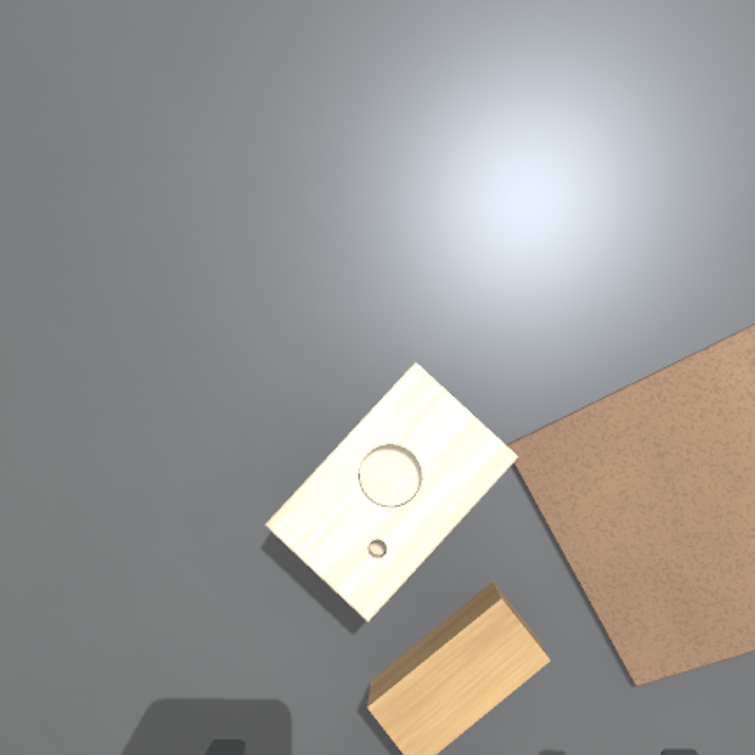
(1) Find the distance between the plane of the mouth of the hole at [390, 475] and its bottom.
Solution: 0.5 cm
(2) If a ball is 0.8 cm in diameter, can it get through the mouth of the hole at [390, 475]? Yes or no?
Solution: yes
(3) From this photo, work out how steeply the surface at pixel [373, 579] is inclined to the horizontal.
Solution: 0 degrees
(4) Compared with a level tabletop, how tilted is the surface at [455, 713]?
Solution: 0 degrees
